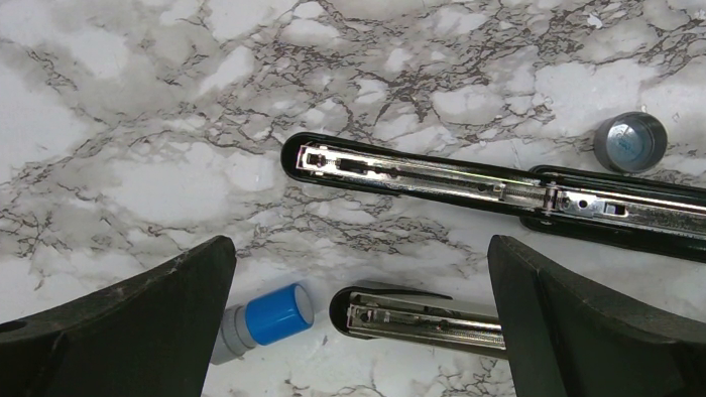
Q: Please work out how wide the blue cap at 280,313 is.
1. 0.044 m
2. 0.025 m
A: 2. 0.025 m
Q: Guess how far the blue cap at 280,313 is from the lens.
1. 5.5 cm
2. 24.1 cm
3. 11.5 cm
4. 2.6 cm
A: 2. 24.1 cm
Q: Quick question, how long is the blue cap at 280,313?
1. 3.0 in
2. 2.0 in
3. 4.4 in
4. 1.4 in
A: 4. 1.4 in
